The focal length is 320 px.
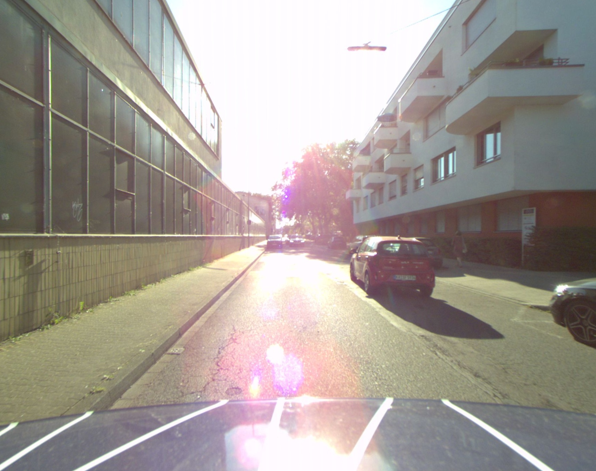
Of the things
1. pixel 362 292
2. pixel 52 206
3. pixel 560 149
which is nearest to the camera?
pixel 52 206

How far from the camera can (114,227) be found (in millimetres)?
6795

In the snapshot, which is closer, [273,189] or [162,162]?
[162,162]

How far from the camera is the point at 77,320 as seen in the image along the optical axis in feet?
17.2

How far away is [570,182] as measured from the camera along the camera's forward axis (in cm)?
1249

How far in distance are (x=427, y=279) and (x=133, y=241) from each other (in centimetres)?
682

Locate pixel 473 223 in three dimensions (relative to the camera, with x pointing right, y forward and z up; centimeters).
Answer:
(969, 1838, 68)

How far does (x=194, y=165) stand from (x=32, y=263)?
9.47 metres

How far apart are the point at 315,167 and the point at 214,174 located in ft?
165

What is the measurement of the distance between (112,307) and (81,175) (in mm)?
2691

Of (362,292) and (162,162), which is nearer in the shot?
(362,292)

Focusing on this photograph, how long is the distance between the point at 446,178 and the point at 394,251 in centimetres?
1283

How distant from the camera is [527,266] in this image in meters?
13.4

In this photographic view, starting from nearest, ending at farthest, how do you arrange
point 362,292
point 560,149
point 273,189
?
1. point 362,292
2. point 560,149
3. point 273,189

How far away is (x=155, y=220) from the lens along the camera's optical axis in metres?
9.38

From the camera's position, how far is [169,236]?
1008 cm

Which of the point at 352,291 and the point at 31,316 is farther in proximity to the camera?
the point at 352,291

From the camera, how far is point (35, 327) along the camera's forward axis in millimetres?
4336

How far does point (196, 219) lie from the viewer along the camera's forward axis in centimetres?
1342

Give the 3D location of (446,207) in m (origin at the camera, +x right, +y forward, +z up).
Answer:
(8.07, 17.93, 1.52)

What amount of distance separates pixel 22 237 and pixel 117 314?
2.25 m

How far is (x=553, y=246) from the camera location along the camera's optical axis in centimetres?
1242

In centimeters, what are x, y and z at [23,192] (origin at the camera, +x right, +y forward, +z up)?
(-383, 426, 60)
